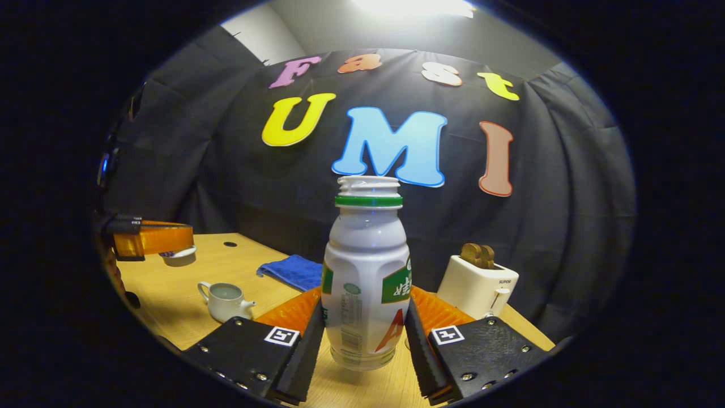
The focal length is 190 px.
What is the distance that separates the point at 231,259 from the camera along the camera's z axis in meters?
0.441

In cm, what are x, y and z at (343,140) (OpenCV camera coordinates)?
(-6.9, -25.6, 55.6)

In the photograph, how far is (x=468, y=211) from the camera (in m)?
0.486

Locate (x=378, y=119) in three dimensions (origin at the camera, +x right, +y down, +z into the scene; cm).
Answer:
(4.8, -34.0, 53.9)

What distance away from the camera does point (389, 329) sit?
0.287ft

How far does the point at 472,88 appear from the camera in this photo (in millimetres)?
506

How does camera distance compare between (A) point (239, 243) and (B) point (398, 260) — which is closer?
(B) point (398, 260)

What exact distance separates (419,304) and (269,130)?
2.712 ft

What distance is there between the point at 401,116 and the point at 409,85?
0.683 ft

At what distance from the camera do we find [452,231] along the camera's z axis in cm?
49.1

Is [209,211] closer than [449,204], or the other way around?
[449,204]

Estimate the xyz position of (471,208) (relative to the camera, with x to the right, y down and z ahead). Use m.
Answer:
(0.328, -0.001, 0.485)

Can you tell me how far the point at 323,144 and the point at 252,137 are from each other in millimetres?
393

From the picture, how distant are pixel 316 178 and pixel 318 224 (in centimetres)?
16.9

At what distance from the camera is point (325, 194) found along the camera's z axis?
0.557 metres

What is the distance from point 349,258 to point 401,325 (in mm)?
68

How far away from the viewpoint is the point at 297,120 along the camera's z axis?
609 mm

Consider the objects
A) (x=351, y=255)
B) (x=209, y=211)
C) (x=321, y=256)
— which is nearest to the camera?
(x=351, y=255)

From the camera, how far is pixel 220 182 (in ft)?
2.210

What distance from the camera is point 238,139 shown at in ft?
2.178

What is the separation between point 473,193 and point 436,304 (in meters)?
0.502

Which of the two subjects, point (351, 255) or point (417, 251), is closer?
point (351, 255)

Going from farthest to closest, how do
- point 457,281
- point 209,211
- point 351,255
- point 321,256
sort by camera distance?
point 209,211
point 321,256
point 457,281
point 351,255
